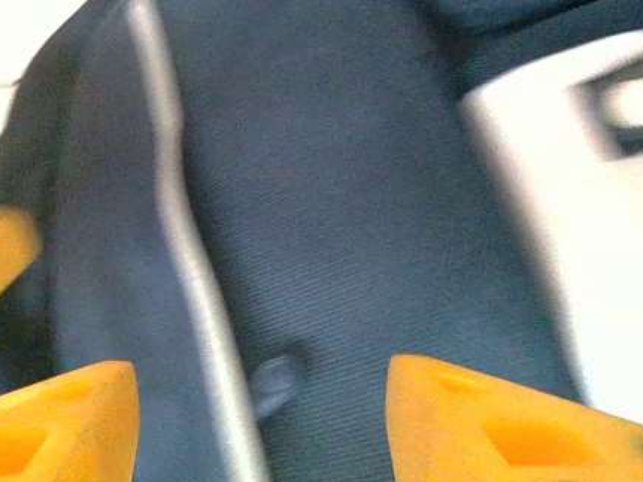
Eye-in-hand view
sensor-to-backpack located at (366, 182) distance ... 19.0 centimetres
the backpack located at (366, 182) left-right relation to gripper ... right
